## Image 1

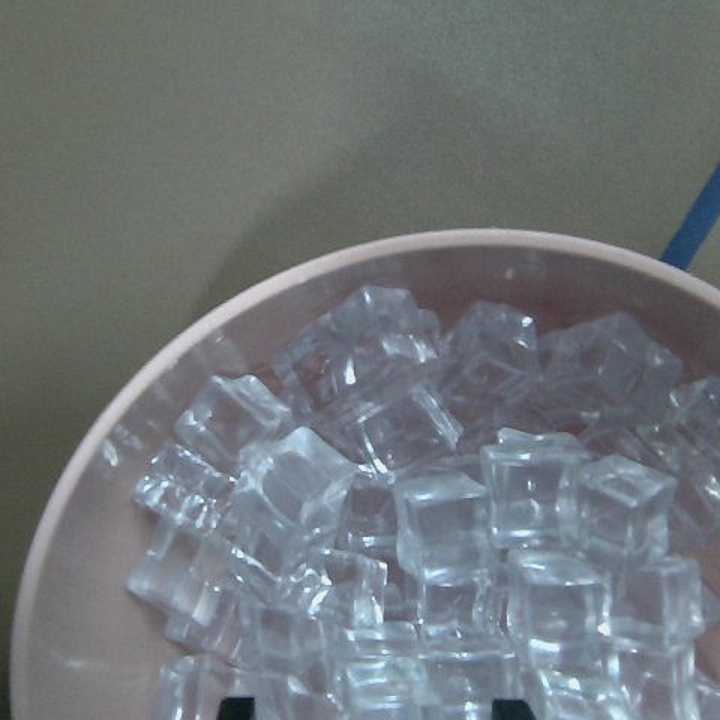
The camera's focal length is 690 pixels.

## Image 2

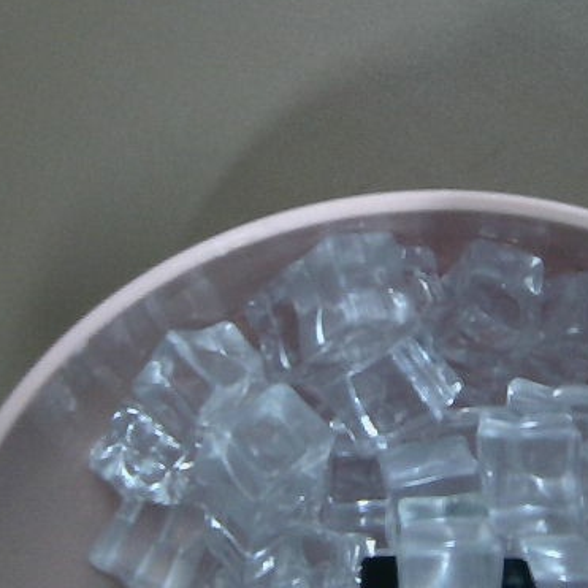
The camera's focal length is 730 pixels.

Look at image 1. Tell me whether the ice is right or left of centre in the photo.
left
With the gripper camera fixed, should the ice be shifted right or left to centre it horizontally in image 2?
right
